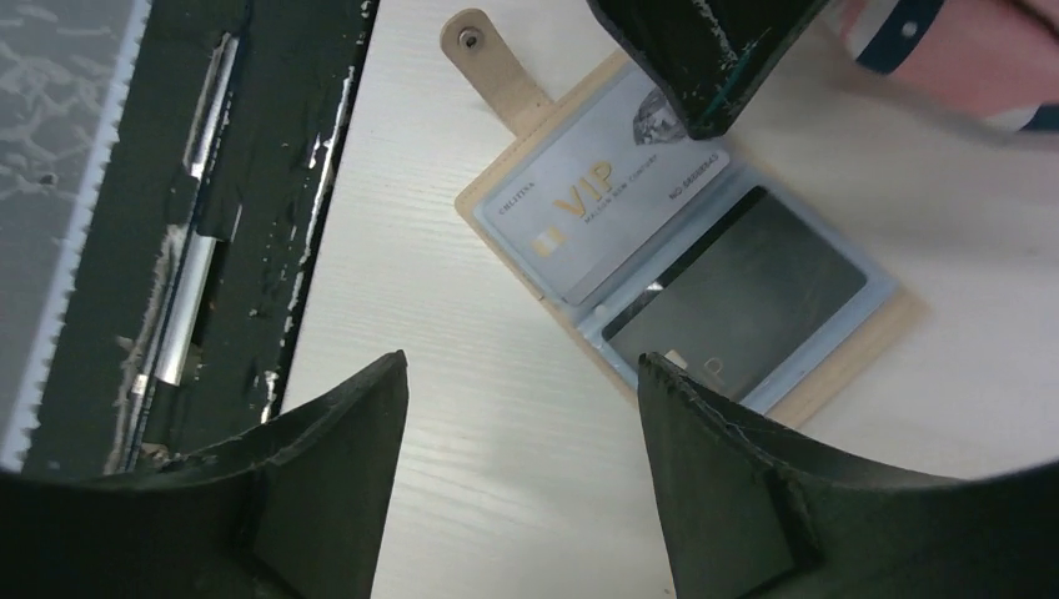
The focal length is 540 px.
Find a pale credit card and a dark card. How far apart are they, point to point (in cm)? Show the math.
Pale credit card: pixel (620, 171), depth ≈ 21.6 cm
Dark card: pixel (762, 281), depth ≈ 20.4 cm
Difference in the image plane ≈ 6.8 cm
Depth difference = 21.6 - 20.4 = 1.2 cm
Straight-line distance = √(difference in the image plane² + depth difference²) = √(6.8² + 1.2²) = 6.9 cm
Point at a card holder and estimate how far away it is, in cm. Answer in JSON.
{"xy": [671, 252], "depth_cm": 21.4}
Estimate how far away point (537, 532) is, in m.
0.213
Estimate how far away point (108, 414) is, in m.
0.244
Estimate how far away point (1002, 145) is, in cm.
20.5
